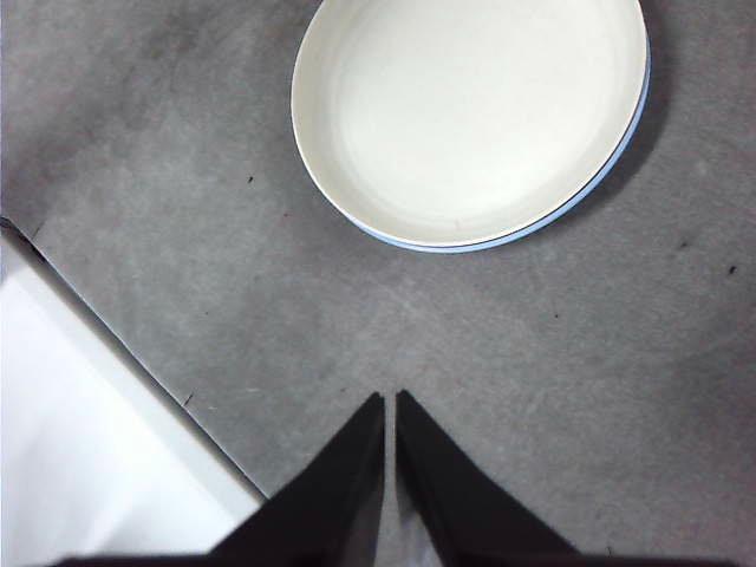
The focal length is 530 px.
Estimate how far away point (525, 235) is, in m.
0.304
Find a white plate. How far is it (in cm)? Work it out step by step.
Pixel: (457, 121)
Edge pixels: (294, 125), (633, 125)
Size in pixels = 633 - 294 = 339 px
Real size ≈ 20.1 cm
Depth = focal length · real size / size in pixels = 530 · 20.1 / 339 = 31.4 cm
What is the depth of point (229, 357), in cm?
35.8
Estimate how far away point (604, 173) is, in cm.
26.8
